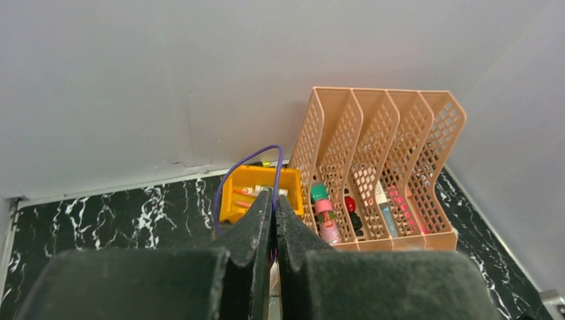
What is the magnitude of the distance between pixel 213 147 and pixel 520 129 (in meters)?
0.767

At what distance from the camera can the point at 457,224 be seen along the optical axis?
0.763 m

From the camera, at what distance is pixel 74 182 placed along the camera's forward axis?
0.638 metres

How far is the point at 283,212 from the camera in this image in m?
0.111

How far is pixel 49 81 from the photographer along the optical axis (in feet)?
1.483

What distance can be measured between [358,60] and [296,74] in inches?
5.63

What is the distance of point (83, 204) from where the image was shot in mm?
634

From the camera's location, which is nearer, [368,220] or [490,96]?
[368,220]

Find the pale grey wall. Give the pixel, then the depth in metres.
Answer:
[133,80], 0.498 metres

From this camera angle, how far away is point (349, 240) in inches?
24.40

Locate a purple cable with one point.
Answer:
(234, 167)

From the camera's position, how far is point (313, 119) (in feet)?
1.920

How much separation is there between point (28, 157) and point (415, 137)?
80.1 centimetres

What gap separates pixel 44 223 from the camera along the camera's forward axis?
1.960 ft

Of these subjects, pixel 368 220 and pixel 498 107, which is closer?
pixel 368 220

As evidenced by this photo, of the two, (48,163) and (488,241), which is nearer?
(48,163)

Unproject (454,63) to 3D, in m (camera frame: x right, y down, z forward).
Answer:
(0.446, -0.251, 0.717)

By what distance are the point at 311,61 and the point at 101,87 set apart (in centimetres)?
38.9

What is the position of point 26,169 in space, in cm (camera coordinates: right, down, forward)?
(-50.3, 1.4, 57.1)
